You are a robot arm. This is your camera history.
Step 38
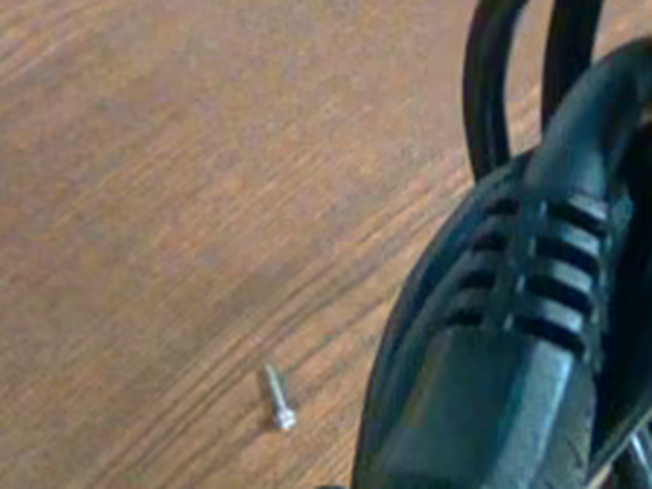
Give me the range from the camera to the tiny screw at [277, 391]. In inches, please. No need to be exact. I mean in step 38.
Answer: About 13 in.
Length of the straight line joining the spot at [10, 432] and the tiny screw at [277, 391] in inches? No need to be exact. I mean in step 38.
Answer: About 3 in.
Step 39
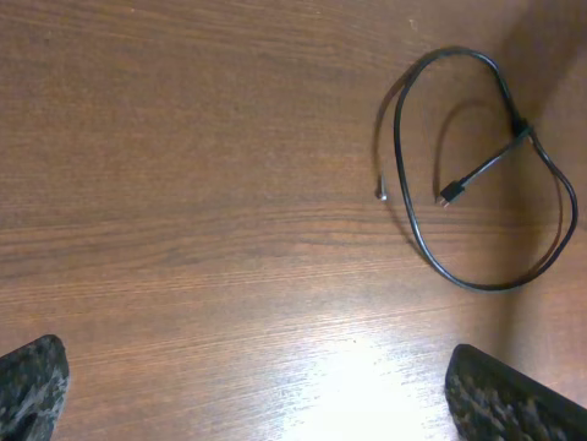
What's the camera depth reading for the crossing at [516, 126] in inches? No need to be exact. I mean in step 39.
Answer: About 19 in.
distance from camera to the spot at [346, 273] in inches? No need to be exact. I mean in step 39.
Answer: About 14 in.
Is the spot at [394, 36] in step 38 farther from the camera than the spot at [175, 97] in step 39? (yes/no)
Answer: Yes.
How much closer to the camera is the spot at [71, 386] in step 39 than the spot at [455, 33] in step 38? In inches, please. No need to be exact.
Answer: 6 in.
